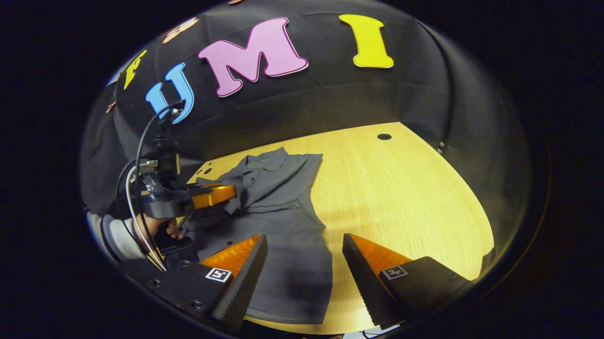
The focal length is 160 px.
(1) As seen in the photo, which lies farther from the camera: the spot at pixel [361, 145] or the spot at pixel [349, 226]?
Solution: The spot at pixel [361, 145] is the more distant one.
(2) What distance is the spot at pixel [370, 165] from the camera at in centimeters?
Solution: Roughly 39 centimetres from the viewpoint.
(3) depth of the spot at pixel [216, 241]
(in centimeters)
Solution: Its depth is about 28 centimetres.
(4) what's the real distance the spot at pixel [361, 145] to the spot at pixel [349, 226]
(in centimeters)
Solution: Looks like 34 centimetres.
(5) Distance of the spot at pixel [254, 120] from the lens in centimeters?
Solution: 58 centimetres or so.
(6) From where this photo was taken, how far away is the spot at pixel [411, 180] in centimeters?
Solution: 30 centimetres, roughly.
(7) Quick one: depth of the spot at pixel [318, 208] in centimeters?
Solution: Roughly 32 centimetres.
